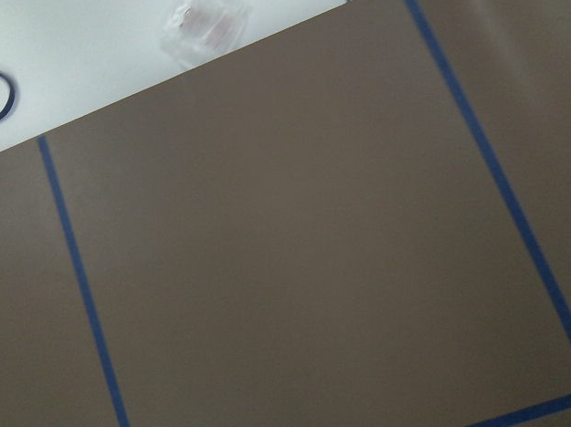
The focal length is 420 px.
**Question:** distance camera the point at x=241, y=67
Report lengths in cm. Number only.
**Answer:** 42.3

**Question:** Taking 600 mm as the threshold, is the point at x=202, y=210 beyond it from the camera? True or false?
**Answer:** False.

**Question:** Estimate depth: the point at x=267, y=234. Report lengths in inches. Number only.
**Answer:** 15.8

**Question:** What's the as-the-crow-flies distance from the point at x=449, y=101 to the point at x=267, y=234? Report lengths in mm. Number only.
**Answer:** 207

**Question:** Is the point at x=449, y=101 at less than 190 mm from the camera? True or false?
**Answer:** False.

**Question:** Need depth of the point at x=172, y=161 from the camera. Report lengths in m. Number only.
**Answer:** 0.424

